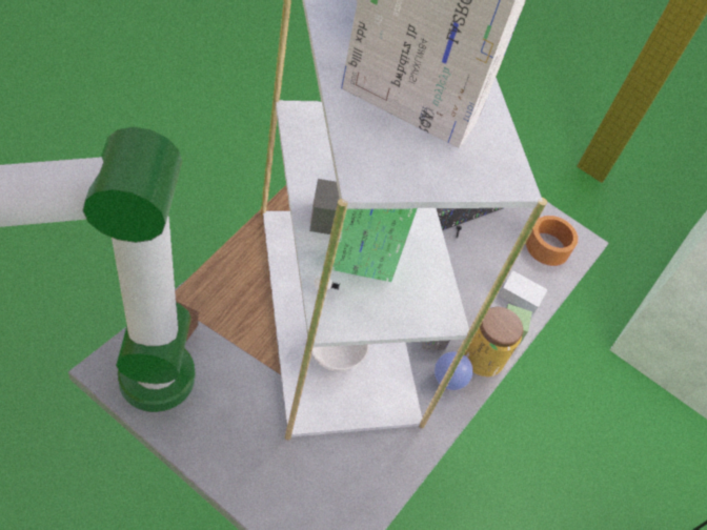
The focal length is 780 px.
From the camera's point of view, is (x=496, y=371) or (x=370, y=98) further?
(x=496, y=371)

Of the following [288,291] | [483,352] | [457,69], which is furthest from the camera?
[288,291]

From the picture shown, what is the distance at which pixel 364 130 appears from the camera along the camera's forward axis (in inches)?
34.85

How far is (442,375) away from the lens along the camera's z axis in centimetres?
134.2

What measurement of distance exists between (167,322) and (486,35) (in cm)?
61.2

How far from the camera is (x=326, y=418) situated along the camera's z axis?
1.30 meters

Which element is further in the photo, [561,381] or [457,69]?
[561,381]

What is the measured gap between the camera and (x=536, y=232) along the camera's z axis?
1.58 meters

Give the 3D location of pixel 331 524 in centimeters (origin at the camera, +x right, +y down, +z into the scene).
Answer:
(-3.3, 40.0, 120.7)

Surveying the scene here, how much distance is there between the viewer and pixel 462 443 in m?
2.29

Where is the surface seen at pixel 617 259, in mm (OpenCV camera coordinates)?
(971, -21, 2835)

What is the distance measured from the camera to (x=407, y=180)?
0.85m

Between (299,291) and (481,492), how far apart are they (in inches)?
42.49

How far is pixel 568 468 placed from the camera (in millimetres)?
2297

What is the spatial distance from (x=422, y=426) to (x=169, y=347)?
1.457ft

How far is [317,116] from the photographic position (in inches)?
51.43

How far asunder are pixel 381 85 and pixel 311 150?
0.38 m
